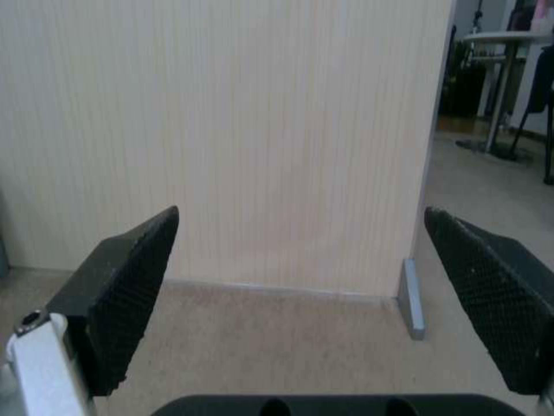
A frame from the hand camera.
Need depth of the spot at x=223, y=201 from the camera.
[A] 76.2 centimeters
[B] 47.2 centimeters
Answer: [A] 76.2 centimeters
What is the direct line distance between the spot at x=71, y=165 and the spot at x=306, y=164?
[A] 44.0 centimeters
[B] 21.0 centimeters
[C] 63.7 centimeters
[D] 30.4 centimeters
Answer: [C] 63.7 centimeters
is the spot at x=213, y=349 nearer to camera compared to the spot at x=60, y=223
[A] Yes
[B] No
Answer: [A] Yes
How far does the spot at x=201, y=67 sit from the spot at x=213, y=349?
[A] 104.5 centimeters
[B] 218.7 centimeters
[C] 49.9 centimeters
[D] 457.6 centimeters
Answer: [C] 49.9 centimeters
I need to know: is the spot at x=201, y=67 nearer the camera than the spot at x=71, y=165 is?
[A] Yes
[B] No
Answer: [A] Yes
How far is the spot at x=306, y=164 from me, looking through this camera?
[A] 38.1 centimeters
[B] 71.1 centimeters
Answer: [B] 71.1 centimeters
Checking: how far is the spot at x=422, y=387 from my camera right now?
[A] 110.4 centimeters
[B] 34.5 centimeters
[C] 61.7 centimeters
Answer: [C] 61.7 centimeters
